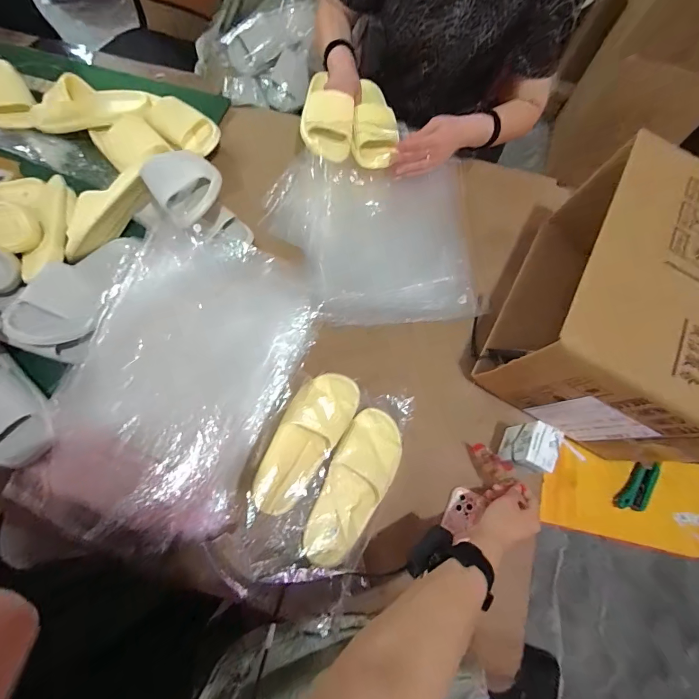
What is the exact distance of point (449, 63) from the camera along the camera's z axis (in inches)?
28.49

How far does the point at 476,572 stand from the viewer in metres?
0.390

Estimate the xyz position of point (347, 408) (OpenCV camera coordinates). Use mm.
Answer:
(-3, 100, 598)

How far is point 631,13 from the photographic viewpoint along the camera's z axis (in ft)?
4.221

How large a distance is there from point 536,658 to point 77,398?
978 millimetres

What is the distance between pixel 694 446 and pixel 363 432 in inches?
16.88

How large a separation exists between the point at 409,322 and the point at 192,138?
613 mm

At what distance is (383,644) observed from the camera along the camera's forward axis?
0.973ft

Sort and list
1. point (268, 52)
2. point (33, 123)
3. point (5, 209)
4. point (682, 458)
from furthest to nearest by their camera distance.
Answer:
point (268, 52) > point (33, 123) > point (5, 209) > point (682, 458)

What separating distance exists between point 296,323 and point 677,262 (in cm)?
52.8

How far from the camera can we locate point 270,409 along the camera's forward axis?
21.55 inches

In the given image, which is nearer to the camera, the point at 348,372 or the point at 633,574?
the point at 348,372

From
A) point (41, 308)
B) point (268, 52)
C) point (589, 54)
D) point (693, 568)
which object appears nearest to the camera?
point (41, 308)

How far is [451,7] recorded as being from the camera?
2.184 ft

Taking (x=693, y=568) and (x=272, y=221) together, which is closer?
(x=272, y=221)

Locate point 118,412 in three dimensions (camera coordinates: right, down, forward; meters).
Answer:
(-0.353, 0.096, 0.544)

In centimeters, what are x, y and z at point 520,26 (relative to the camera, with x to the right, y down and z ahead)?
(31.4, -59.4, 65.5)

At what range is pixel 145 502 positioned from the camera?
492 millimetres

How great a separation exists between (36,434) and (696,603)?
1.704 meters

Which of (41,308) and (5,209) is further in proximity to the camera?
(5,209)

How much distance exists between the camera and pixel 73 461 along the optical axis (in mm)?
528

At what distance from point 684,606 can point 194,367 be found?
4.999 feet

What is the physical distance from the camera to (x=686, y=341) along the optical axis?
1.393 feet
